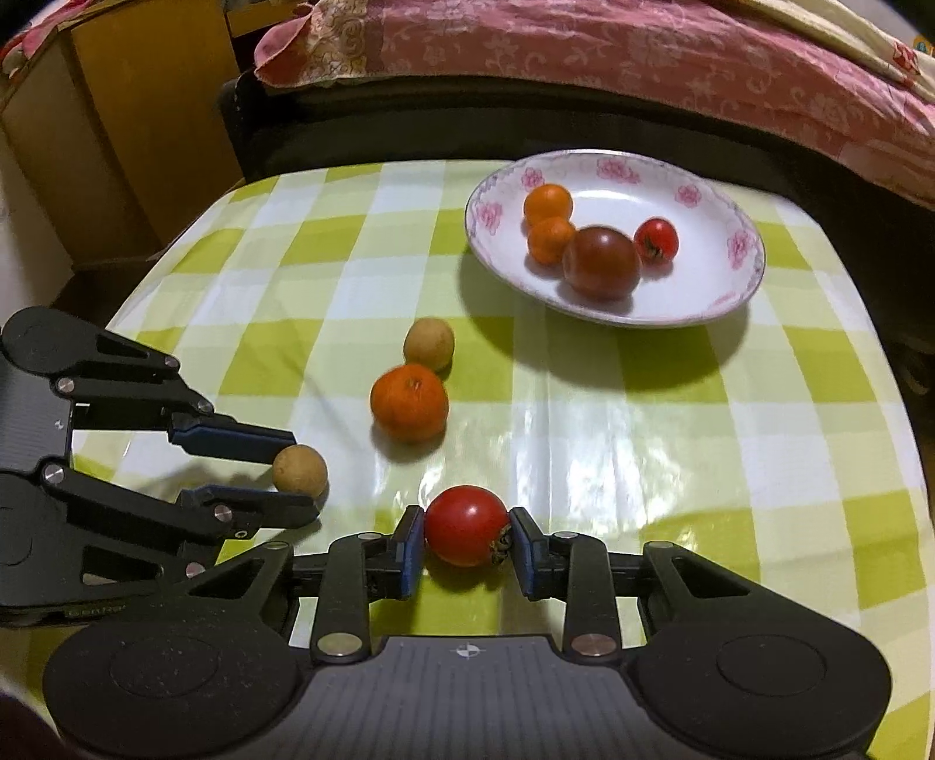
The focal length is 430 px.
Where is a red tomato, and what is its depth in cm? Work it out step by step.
Position in the image: (466, 525)
Edges: (446, 562), (481, 487)
Apparent size = √((481 − 446)² + (562 − 487)²) = 83 px
Real size ≈ 2.8 cm
Depth = focal length × real size ÷ apparent size = 430 × 2.8 ÷ 83 = 14.5 cm
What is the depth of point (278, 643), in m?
0.051
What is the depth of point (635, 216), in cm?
25.9
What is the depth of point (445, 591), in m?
0.155
